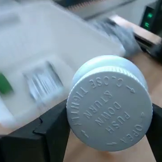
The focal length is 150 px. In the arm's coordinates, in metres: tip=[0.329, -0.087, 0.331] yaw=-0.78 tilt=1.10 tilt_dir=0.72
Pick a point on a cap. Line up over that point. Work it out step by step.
Cap: at (110, 108)
Going straight down, the gripper lands at: (108, 107)
Error right in the image ~ -0.004 m
Error up in the image ~ -0.015 m
Image right, in the arm's axes = (cos(yaw), sin(yaw)) = (cos(-0.78), sin(-0.78)) = (0.711, -0.703)
Image up, in the arm's axes = (-sin(yaw), cos(yaw)) = (0.703, 0.711)
Move = error right * image right + error up * image up = -0.004 * (0.711, -0.703) + (-0.015) * (0.703, 0.711) = (-0.013, -0.008) m
Goal = tip + move = (0.329, -0.087) + (-0.013, -0.008) = (0.316, -0.095) m
Length of the move = sqrt((-0.013)**2 + (-0.008)**2) = 0.015 m
Lined up before the move (within 0.02 m)? 0.015 < 0.02, so yes
